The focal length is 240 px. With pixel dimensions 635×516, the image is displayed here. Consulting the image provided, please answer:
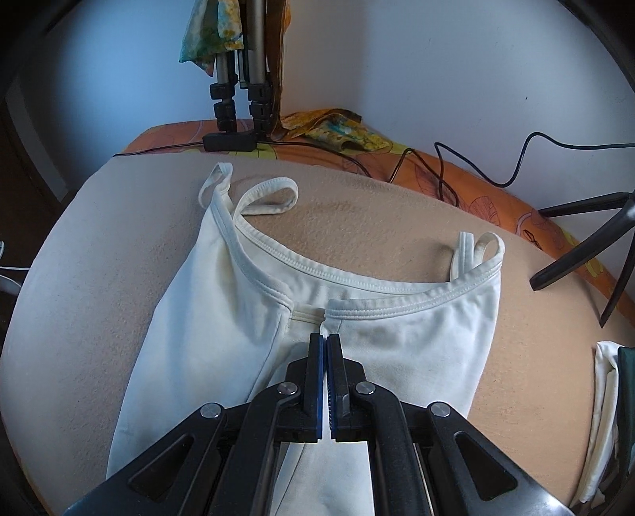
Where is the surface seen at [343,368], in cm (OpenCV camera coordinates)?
(0.9, 3.7, 9.1)

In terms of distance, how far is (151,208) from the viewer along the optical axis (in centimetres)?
20.6

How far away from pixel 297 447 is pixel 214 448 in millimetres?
80

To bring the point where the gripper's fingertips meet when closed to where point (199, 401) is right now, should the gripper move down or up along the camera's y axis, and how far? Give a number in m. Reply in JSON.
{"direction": "down", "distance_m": 0.040}

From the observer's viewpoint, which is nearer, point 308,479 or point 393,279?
point 308,479

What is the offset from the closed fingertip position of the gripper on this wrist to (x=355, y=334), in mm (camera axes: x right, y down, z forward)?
(20, 0, 12)

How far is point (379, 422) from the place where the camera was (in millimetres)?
61

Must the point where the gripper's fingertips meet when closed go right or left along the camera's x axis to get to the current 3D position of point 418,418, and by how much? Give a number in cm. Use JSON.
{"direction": "right", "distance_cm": 3.1}

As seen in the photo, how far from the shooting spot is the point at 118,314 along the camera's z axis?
14.8cm

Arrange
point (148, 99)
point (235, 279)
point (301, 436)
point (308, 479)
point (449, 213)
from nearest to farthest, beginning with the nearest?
point (301, 436), point (308, 479), point (235, 279), point (449, 213), point (148, 99)

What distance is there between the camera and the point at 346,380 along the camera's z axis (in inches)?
3.28

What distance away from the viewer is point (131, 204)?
0.694 feet

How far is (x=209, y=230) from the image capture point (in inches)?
6.32

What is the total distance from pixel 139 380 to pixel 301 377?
0.419ft

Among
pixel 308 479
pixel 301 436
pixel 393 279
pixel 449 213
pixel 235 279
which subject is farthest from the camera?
pixel 449 213

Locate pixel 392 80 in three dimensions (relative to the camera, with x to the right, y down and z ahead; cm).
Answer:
(8.0, -21.1, 19.8)

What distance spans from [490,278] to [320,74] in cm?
27.4

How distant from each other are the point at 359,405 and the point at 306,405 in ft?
0.057

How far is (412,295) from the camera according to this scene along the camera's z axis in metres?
0.145

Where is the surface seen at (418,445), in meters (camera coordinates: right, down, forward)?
(0.032, 0.056, 0.061)

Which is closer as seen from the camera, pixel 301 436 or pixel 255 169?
pixel 301 436

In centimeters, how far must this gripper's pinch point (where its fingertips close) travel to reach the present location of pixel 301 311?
3.0

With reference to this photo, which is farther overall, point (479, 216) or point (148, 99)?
point (148, 99)

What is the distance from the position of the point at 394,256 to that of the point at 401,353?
80 millimetres

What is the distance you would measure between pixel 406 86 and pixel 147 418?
0.378 meters

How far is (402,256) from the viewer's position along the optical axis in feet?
0.605

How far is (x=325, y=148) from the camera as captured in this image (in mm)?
240
